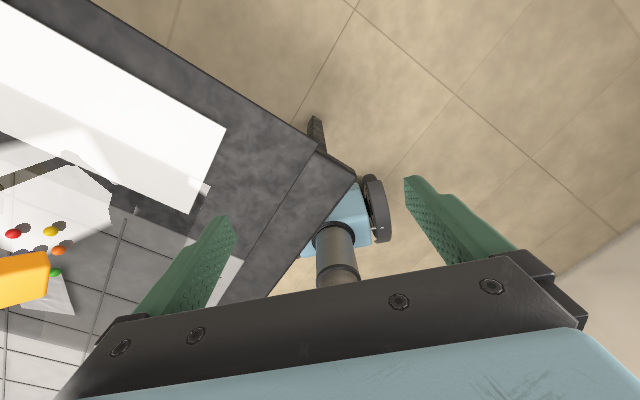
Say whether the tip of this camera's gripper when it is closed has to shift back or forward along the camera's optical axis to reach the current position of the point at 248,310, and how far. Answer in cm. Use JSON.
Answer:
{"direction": "back", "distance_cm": 8.9}

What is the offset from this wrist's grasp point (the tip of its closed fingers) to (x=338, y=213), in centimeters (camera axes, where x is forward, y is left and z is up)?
(92.2, -8.5, -5.4)

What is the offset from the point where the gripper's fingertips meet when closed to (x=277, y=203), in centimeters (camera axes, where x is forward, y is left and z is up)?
(40.2, 9.5, -0.2)

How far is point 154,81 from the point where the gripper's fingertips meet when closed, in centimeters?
45.7

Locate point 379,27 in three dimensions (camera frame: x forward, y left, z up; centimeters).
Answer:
(101.7, -25.1, 72.9)

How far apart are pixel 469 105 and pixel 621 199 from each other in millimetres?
1229

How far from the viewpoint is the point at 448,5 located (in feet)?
3.24

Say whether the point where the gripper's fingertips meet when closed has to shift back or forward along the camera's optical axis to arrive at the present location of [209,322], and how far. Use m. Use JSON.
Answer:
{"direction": "back", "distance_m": 0.090}

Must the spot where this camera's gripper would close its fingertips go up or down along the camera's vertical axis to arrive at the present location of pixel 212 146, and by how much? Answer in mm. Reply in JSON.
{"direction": "up", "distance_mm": 113}

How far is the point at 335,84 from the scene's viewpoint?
3.666ft

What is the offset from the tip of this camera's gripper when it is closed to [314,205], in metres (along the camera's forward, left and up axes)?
(0.419, 0.010, -0.007)

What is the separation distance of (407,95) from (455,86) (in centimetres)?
22.5

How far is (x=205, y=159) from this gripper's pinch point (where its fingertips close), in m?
0.42

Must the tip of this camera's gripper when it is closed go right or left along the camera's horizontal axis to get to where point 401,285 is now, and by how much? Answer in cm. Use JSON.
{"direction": "right", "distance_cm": 2.3}

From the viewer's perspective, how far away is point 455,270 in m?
0.06

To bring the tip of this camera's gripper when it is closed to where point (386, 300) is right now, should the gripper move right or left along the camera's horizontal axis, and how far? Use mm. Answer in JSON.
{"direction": "right", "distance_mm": 18}

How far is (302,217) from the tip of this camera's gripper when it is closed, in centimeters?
43.8

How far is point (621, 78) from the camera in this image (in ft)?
3.73

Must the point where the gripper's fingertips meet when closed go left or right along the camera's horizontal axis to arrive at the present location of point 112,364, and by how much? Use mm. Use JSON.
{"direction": "left", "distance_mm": 47}

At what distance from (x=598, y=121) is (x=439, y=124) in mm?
822
